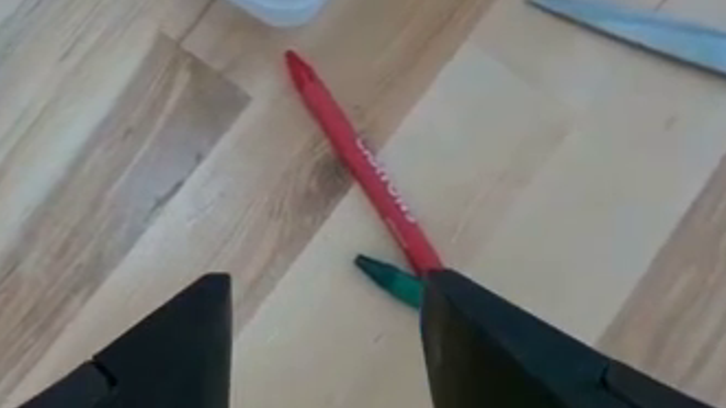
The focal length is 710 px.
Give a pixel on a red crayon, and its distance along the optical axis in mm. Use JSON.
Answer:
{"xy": [369, 180], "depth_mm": 227}

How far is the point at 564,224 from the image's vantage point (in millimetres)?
233

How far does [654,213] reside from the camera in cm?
23.6

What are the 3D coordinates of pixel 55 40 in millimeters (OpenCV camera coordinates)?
(-105, -56, 231)

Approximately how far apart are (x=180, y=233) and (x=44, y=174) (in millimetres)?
50

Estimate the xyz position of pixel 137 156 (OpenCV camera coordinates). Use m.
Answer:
(-0.074, -0.015, 0.226)

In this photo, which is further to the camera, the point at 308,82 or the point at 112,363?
the point at 308,82

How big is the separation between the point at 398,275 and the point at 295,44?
84mm

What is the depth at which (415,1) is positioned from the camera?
243 millimetres

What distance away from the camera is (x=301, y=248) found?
22.5 cm

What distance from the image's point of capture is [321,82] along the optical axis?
233mm

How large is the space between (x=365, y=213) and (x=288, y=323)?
42 millimetres

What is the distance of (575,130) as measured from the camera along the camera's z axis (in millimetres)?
239

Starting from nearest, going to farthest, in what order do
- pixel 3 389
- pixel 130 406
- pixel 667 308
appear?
pixel 130 406 < pixel 3 389 < pixel 667 308

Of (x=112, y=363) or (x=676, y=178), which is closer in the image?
(x=112, y=363)

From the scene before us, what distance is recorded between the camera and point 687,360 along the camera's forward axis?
228mm

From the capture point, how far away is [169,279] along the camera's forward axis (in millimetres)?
219
